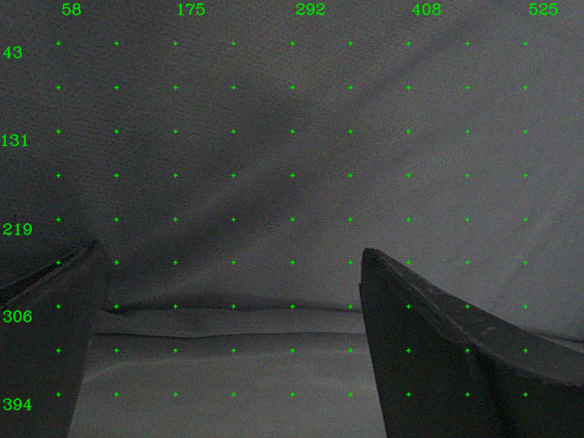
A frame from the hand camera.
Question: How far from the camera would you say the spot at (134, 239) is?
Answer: It's 15.1 cm away.

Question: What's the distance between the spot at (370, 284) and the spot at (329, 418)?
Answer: That's roughly 13.8 cm.

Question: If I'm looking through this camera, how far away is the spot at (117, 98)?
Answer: About 12.8 cm.

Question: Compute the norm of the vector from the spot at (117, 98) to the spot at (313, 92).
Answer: Just about 5.9 cm.

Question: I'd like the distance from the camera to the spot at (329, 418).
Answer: 25.4 cm or so.

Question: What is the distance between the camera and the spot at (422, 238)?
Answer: It's roughly 21.9 cm from the lens.

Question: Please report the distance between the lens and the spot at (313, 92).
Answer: Close to 15.7 cm.

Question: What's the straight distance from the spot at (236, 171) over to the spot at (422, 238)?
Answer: approx 9.6 cm

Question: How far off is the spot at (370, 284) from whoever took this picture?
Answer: It's roughly 14.0 cm from the lens.

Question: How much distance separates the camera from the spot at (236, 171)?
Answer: Approximately 15.8 cm.

